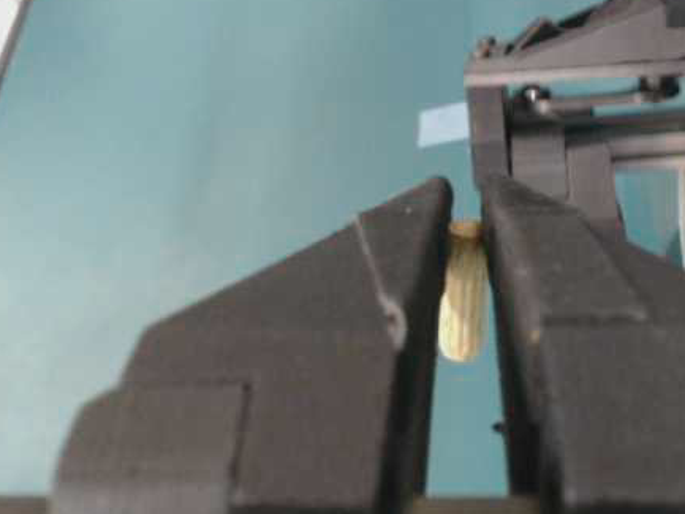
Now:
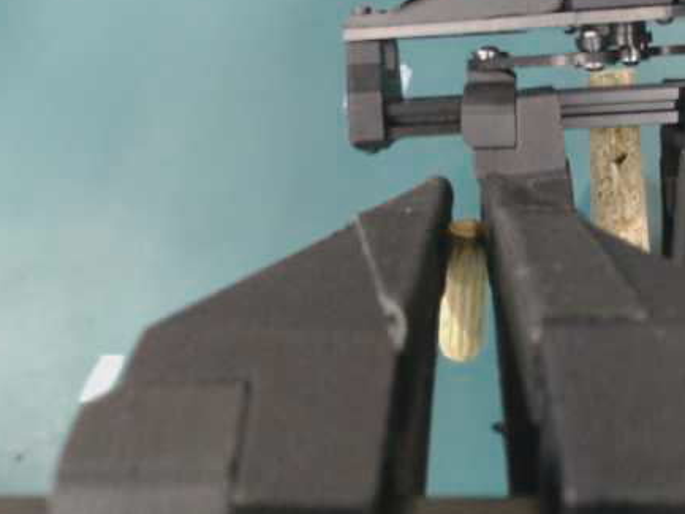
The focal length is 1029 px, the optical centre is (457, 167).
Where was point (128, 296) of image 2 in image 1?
hidden
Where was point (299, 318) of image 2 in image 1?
on the gripper
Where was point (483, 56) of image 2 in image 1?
moved
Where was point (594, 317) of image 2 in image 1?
on the gripper
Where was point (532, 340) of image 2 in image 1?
on the gripper
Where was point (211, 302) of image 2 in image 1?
on the gripper
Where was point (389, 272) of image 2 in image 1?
on the gripper
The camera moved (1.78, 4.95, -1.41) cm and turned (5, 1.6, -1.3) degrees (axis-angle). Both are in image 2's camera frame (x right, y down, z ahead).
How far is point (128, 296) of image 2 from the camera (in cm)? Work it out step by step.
Same point in image 1: hidden, so can't triangulate
Estimated depth ≈ 36.6 cm
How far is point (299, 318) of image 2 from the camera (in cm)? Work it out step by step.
Same point in image 1: it moves with the camera, so can't triangulate
Estimated depth ≈ 9.8 cm
